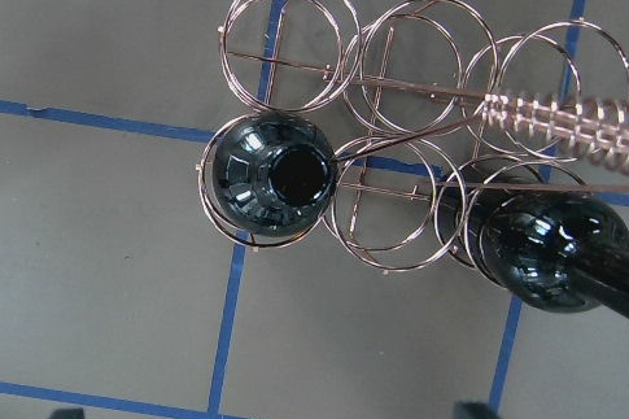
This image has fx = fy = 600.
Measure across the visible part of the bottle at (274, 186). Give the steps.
True span ≈ 7.0 cm
Edges: (274, 112), (274, 236)
Apparent span = 236 - 112 = 124 px
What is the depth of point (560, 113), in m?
0.170
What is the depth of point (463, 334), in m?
0.511
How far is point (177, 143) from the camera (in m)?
0.493
